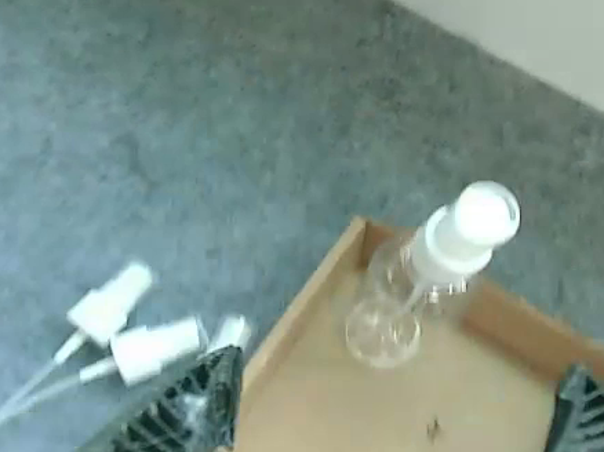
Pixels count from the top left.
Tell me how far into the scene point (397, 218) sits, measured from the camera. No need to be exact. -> Approximately 330 mm.
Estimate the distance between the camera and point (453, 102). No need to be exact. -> Approximately 366 mm.
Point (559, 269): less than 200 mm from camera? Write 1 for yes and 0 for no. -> 0
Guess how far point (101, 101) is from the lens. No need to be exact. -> Approximately 349 mm.
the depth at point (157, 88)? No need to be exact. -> Approximately 355 mm.
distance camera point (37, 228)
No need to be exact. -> Approximately 313 mm.
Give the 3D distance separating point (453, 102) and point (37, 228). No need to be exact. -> Approximately 238 mm.
